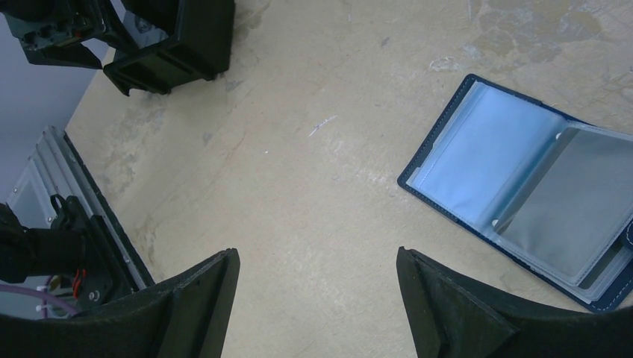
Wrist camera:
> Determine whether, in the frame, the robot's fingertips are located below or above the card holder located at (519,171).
below
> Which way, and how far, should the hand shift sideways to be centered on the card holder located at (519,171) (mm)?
139 mm to the right
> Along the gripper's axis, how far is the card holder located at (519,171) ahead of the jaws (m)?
0.08 m
